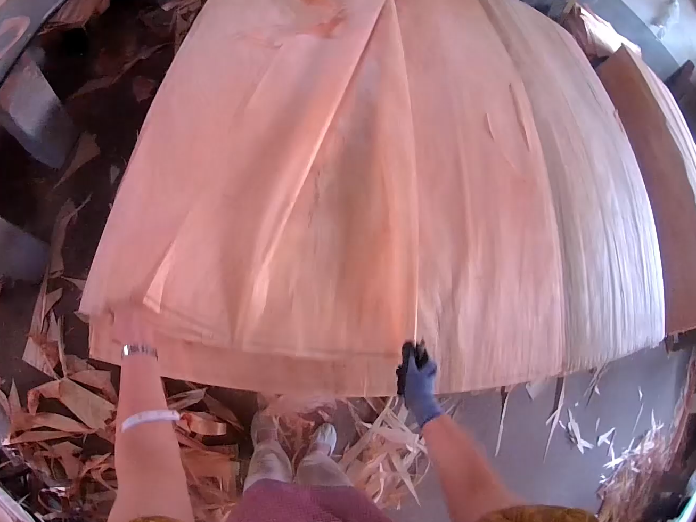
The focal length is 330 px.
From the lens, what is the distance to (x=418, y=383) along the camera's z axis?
0.58 metres

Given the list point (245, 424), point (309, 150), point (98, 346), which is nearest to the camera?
point (98, 346)

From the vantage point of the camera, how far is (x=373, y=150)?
756mm

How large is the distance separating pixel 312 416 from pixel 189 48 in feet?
4.36

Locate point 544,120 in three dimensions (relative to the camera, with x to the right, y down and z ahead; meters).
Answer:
(0.941, -0.609, 1.216)

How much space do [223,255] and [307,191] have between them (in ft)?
0.76

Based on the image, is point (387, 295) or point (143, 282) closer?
point (143, 282)

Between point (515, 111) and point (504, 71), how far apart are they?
8.18 inches

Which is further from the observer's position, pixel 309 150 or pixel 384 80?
pixel 384 80

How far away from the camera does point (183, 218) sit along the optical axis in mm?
621

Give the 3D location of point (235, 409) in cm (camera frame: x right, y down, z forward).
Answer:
(-38.6, 54.8, 105.1)

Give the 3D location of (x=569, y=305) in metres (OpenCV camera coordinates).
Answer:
(0.855, 0.191, 1.039)

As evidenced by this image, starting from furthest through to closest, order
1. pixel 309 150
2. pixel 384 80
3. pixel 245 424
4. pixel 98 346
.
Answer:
pixel 245 424
pixel 384 80
pixel 309 150
pixel 98 346

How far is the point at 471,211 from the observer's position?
82.8cm

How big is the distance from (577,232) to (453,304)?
84.4cm

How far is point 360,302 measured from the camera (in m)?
0.67

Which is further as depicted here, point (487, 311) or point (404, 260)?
point (487, 311)

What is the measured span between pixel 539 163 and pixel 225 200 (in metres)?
1.04

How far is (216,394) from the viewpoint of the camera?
103.4 cm

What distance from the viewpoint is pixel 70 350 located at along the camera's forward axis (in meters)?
0.93

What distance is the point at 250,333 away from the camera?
1.954ft

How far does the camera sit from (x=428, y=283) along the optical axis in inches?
29.71

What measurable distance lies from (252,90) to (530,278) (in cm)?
95.5
